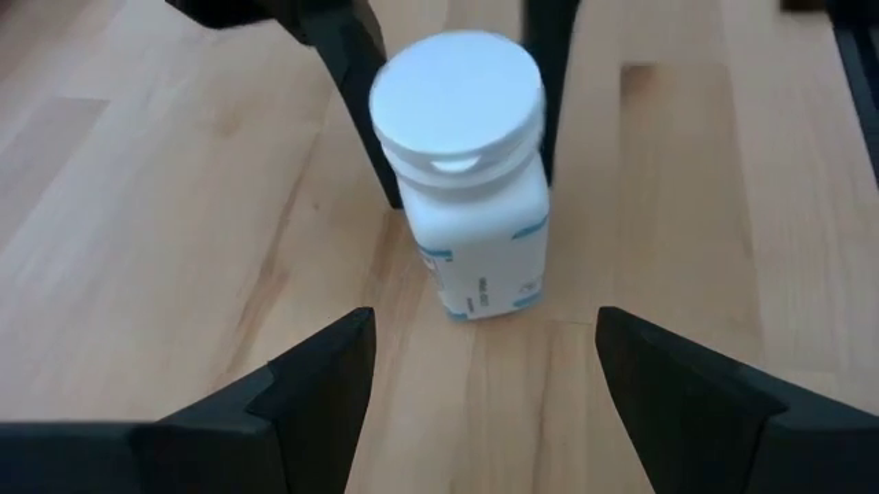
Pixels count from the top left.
distance from fingertips to the white cap at (456, 96):
0.055 m
